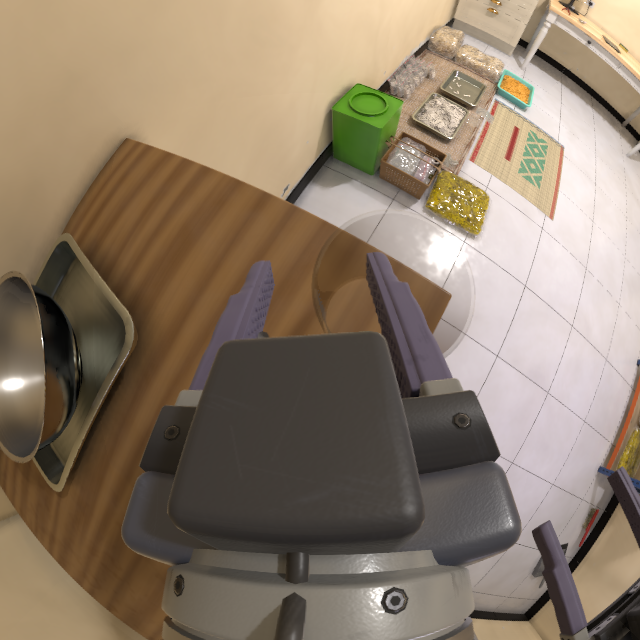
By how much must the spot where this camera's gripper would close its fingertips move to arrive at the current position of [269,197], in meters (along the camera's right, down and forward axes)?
(-0.065, -0.130, 0.183)

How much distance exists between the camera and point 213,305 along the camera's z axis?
1.102ft

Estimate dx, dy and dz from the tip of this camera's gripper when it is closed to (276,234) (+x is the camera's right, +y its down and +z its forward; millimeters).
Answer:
(-53, -75, 176)

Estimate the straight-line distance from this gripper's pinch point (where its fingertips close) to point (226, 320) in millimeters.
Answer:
71

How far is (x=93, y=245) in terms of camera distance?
36.1 centimetres

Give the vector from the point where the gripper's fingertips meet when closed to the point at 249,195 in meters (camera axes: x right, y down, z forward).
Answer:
(-0.093, -0.135, 0.185)

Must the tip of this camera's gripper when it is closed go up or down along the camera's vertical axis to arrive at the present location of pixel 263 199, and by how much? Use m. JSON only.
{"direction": "up", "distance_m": 0.127}

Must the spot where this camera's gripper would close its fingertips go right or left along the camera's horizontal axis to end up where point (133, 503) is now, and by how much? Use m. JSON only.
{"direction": "left", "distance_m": 0.039}

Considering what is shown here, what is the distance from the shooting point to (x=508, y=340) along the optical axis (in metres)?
1.175

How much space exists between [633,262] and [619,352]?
724 mm

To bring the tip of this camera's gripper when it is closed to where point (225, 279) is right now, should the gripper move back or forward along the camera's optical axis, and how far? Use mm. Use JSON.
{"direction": "forward", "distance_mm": 173}

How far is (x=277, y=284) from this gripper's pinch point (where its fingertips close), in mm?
176

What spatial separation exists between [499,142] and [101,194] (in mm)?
1959

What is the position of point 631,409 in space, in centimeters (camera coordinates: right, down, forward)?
(196.5, 56.4, 98.9)

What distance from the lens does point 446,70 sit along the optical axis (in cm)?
138.6

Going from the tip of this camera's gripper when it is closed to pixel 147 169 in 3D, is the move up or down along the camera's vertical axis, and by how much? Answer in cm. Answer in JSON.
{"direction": "up", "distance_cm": 21.7}

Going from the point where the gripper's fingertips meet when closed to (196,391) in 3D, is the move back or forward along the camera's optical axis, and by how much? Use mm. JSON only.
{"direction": "back", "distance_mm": 86}

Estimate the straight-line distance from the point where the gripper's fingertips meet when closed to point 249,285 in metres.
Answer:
0.046

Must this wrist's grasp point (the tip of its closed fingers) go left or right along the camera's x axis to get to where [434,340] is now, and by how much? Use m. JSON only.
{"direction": "right", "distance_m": 0.040}

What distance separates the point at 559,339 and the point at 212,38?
1819mm
